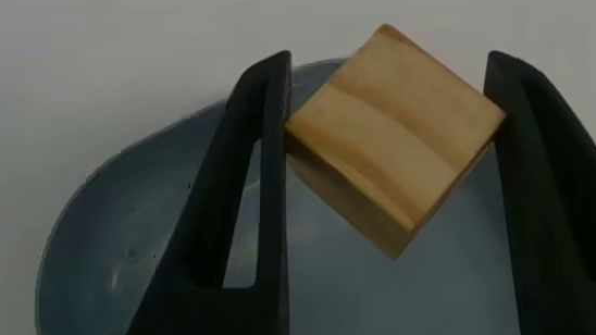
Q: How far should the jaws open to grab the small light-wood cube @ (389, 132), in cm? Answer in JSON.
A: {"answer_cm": 2.5}
